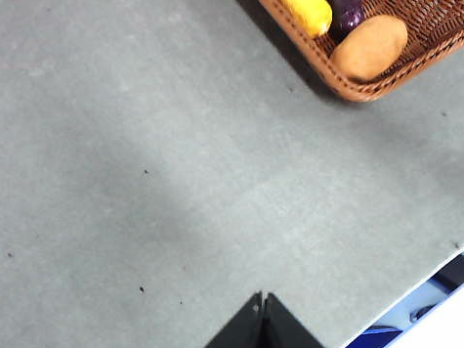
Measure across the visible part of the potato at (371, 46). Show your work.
Physical size ~ 5.7 cm
Endpoints: (354, 29), (390, 65)
Size in pixels = sqrt((390 - 354)**2 + (65 - 29)**2) = 51 px
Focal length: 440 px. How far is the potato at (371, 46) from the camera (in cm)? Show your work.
Distance from the camera = focal length * physical size / size in pixels = 440 * 5.7 / 51 = 49.2 cm
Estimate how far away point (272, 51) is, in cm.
52.5
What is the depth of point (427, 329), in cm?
42.2
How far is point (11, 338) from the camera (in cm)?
38.4
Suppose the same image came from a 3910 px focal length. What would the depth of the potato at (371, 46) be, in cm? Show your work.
Distance from the camera = focal length * physical size / size in pixels = 3910 * 5.7 / 51 = 437.0 cm
